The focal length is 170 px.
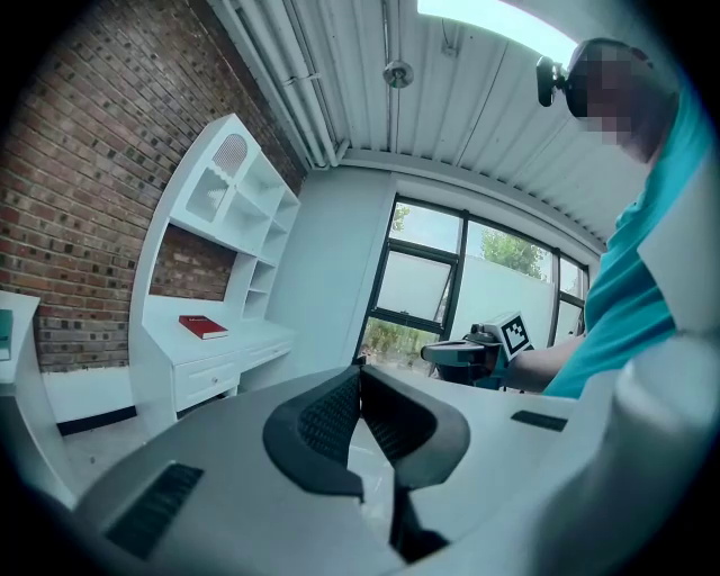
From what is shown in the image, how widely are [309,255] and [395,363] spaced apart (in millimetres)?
1592

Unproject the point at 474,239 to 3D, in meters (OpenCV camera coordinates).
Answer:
(1.525, -0.618, 1.951)

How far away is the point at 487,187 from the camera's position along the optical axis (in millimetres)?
1558

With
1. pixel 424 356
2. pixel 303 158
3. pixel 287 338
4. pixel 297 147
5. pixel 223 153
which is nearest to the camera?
pixel 424 356

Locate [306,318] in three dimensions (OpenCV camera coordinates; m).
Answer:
(-0.535, 0.342, 1.686)

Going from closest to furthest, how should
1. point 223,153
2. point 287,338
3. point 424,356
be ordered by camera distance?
point 424,356, point 223,153, point 287,338

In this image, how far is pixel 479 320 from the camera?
182.7cm

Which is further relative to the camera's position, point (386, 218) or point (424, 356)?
point (386, 218)

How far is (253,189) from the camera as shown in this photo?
117.0 cm

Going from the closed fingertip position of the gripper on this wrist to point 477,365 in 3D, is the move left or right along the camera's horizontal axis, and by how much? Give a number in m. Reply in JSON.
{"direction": "right", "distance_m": 0.194}

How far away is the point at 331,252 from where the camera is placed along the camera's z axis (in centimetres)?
175.3

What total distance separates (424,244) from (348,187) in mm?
1163

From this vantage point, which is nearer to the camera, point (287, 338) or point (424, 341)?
point (287, 338)

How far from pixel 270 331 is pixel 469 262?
7.523ft

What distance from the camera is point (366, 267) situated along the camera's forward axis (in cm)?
171.2

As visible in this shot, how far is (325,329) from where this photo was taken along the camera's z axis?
1.662 metres

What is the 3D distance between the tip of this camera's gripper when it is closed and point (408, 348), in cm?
201.3

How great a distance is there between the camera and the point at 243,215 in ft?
3.843

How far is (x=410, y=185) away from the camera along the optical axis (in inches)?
71.76

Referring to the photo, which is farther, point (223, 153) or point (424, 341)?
point (424, 341)

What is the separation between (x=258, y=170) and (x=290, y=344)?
1.432m

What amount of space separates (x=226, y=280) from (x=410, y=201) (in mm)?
2252

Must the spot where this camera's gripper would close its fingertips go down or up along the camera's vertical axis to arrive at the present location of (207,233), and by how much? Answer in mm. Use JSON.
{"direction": "up", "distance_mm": 338}

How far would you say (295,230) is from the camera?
182.5 cm

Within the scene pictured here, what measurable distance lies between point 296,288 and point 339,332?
642 millimetres

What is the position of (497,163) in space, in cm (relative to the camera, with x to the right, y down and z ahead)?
(157.3, -138.3, 134.4)

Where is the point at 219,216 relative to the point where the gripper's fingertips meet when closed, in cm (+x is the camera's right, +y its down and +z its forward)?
(-78.3, -44.1, 64.5)
